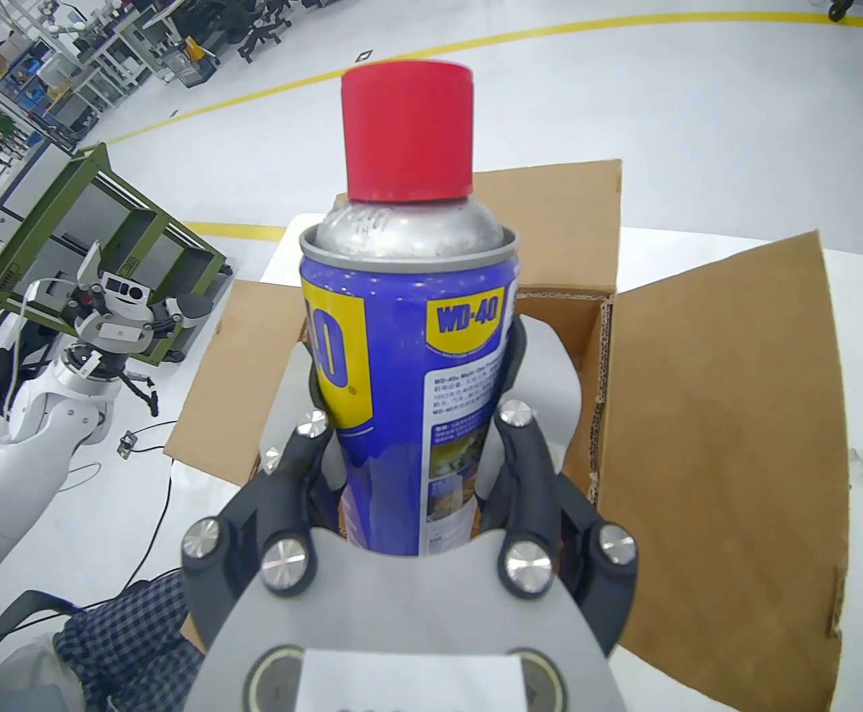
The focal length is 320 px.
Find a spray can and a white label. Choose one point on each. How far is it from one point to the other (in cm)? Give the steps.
Spray can: pixel (408, 275), depth: about 7.3 cm
White label: pixel (337, 681), depth: about 4.3 cm
Gap in the image plane: about 6.5 cm
Depth gap = 7.3 - 4.3 = 3.0 cm
Total distance = sqrt(gap in the image plane^2 + depth gap^2) = sqrt(6.5^2 + 3.0^2) = 7.2 cm
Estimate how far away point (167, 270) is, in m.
1.596
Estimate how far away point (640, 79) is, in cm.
137.2
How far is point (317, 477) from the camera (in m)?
0.081
